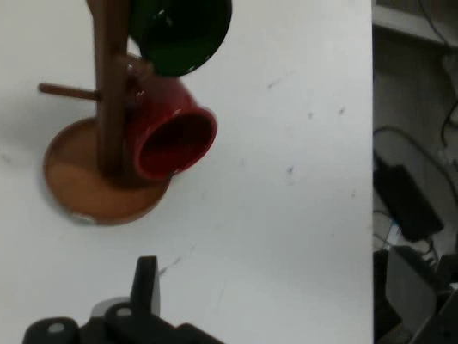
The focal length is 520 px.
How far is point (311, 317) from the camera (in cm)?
55.8
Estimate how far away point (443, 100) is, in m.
1.55
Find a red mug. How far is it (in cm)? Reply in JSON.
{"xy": [170, 132], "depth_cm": 58.8}
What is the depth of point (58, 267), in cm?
54.3
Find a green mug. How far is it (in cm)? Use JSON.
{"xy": [178, 33], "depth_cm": 45.0}
